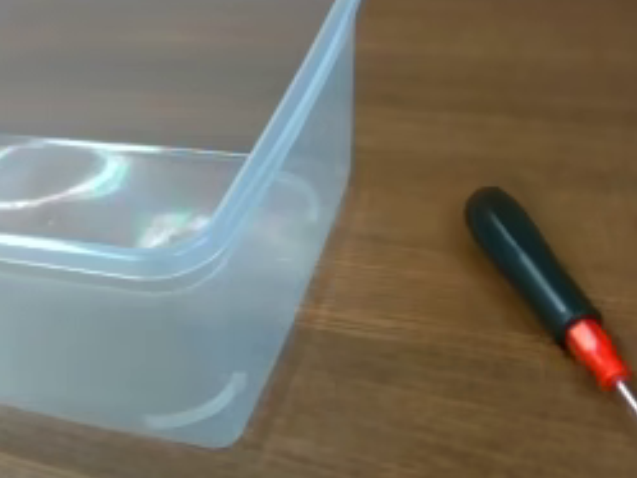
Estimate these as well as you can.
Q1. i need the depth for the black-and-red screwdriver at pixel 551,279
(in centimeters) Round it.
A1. About 30cm.

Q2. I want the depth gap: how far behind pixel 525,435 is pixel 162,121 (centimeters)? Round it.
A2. About 12cm.

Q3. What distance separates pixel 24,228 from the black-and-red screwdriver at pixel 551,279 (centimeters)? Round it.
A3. About 23cm.

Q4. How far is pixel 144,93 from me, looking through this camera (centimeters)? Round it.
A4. About 38cm.

